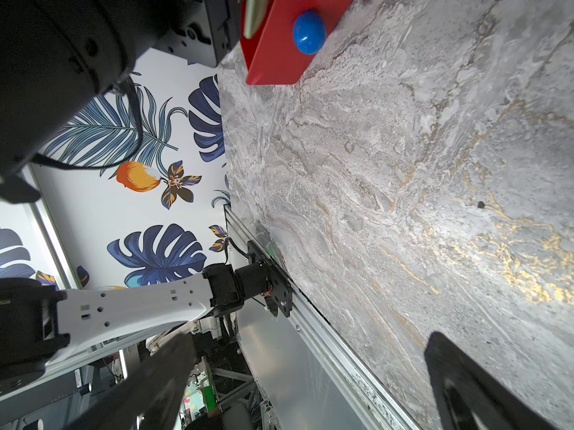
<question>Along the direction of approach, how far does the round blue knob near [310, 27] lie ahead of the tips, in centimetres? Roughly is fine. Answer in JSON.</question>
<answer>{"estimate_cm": 19}</answer>
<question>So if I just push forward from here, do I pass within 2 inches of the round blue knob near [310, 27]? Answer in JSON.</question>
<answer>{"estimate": false}</answer>
